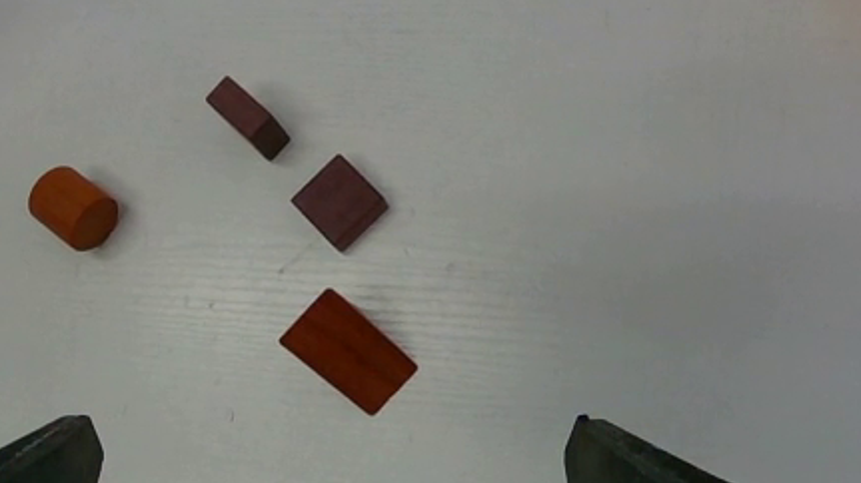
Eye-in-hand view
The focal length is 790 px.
If this photo were rotated 90 degrees clockwise, would the orange cylinder at [64, 202] be above or below the small dark block at [340, 202]? -> above
Which side of the orange cylinder at [64, 202], left or right in the image, would need padding to protect it from a sideways knock against the small dark block at [340, 202]? -> right
